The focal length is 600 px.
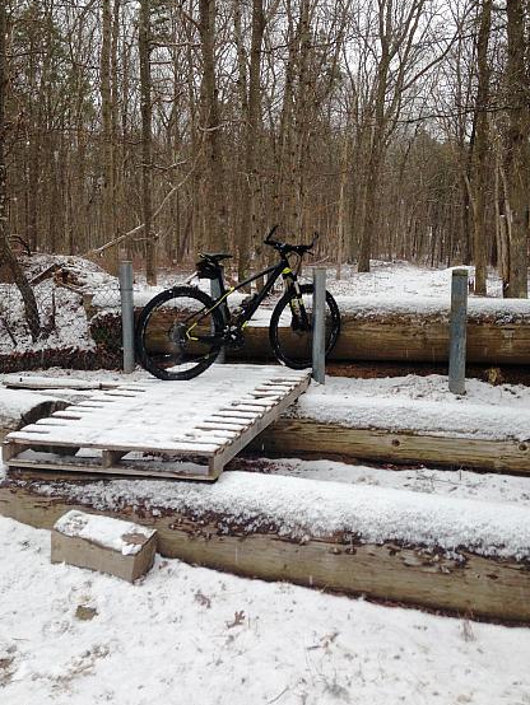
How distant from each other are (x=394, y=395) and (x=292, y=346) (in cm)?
127

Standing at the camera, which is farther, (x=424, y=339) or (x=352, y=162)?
(x=352, y=162)

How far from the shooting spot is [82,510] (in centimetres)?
364

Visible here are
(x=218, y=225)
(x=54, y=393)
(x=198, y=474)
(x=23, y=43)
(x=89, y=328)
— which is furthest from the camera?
(x=23, y=43)

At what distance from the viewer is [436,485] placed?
15.2 ft

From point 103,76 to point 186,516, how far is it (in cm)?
1319

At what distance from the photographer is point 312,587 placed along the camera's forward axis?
321cm

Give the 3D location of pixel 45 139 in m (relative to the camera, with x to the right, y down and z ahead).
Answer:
(-7.37, -7.16, 19.55)

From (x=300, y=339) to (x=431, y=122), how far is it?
113 feet

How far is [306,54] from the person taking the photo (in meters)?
11.7

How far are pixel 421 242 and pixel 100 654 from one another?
43.2m

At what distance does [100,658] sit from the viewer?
8.90ft

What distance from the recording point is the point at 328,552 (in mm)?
3174

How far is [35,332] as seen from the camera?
355 inches

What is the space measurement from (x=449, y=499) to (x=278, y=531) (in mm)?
937

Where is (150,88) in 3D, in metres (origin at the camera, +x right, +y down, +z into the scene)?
(-2.75, -6.37, 14.06)

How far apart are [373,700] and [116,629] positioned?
1.22m

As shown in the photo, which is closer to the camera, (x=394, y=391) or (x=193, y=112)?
(x=394, y=391)

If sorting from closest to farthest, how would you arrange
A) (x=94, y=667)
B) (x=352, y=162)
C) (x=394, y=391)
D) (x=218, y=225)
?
1. (x=94, y=667)
2. (x=394, y=391)
3. (x=218, y=225)
4. (x=352, y=162)

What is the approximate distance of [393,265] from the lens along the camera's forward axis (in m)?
32.3

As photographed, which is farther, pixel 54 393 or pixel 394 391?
pixel 394 391

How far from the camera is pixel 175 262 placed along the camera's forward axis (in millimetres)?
30458

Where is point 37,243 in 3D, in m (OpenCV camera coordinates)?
(-8.52, -4.08, 22.01)
